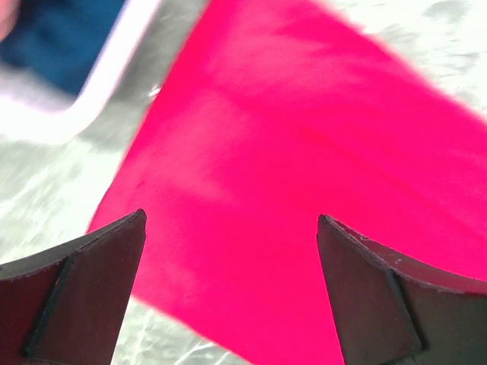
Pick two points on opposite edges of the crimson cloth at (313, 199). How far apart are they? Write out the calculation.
Real span: about 33.1 cm
Edges: (228, 348), (395, 58)
Span in the image = sqrt((395 - 228)^2 + (348 - 58)^2) = 335 px
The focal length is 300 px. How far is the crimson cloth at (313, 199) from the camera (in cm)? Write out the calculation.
Depth = focal length * real span / span in the image = 300 * 33.1 / 335 = 29.6 cm
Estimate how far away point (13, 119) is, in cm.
17.3
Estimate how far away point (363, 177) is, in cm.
28.8
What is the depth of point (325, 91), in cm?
27.5
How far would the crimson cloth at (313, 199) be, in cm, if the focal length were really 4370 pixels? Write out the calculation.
Depth = focal length * real span / span in the image = 4370 * 33.1 / 335 = 431.8 cm
